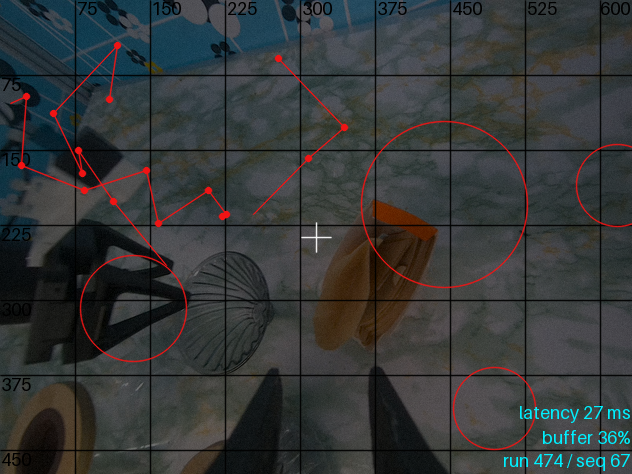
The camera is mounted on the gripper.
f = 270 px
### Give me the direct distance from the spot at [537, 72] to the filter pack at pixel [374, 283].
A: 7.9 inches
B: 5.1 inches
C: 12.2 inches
C

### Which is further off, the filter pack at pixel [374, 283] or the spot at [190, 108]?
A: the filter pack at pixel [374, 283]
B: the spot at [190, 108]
B

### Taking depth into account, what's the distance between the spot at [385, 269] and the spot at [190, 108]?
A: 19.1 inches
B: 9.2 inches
A

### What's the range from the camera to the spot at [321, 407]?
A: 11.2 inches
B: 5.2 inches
A

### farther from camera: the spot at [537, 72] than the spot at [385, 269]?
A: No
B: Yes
B

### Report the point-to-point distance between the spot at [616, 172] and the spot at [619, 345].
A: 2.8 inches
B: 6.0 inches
B

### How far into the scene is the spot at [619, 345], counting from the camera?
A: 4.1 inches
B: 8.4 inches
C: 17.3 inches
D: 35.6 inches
B

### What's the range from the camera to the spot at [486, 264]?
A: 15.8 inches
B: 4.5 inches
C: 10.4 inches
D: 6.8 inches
C

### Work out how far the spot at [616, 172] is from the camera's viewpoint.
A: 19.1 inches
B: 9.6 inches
B

